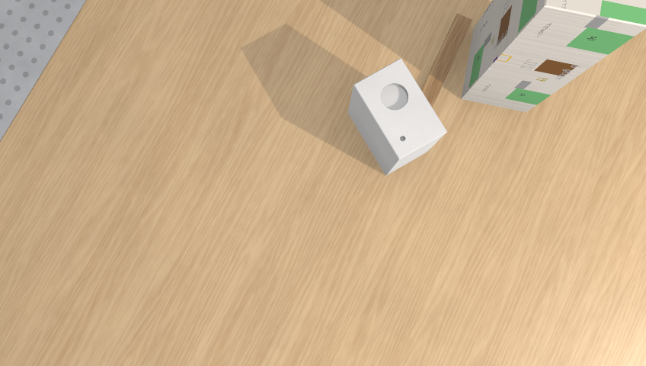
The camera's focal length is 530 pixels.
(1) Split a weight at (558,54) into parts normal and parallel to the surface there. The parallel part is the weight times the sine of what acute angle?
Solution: 90°
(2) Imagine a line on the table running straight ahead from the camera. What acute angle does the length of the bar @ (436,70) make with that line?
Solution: 22°
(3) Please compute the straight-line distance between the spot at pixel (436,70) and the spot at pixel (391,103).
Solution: 10 cm
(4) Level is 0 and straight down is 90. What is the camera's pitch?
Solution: 82°
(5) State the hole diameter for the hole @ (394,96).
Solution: 2 cm
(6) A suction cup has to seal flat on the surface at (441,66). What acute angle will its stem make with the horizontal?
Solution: 90°
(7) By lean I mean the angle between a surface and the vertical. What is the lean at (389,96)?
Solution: 90°
